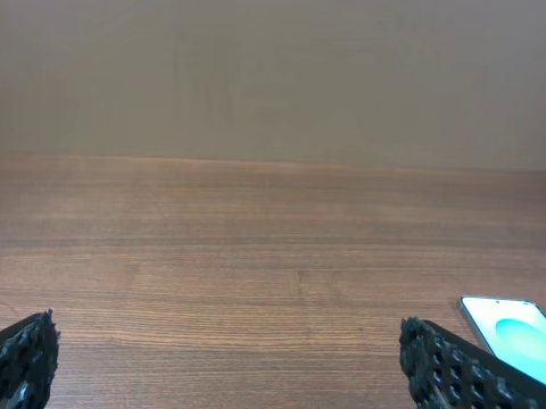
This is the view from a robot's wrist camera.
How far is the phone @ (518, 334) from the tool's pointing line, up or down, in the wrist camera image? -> 0.170 meters down
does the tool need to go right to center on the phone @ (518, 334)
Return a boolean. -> true
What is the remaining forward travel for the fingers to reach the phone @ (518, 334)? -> 0.167 meters
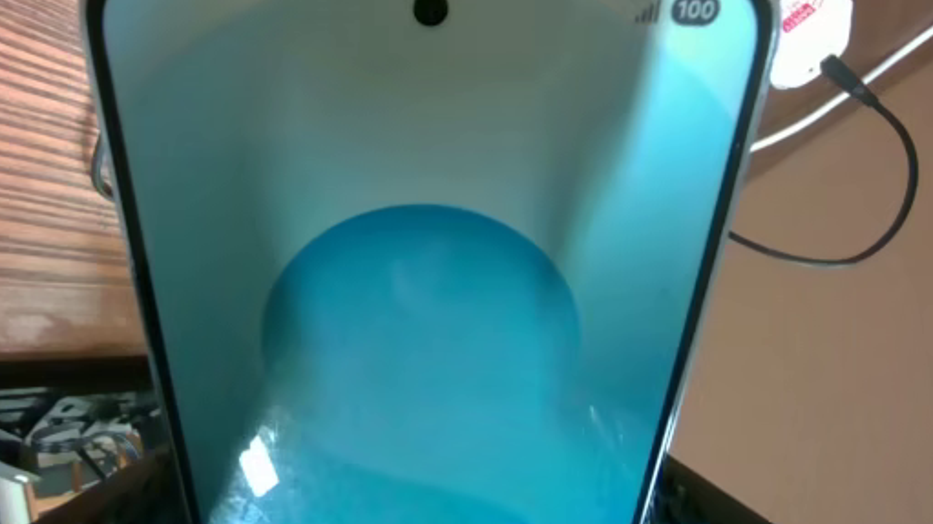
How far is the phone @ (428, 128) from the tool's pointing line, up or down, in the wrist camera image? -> 0.058 meters up
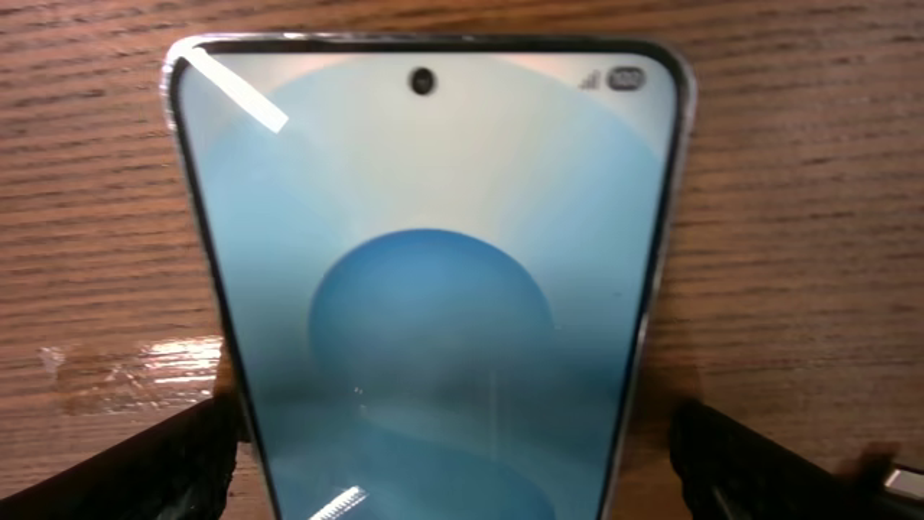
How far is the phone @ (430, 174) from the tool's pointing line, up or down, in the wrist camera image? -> 0.053 meters up
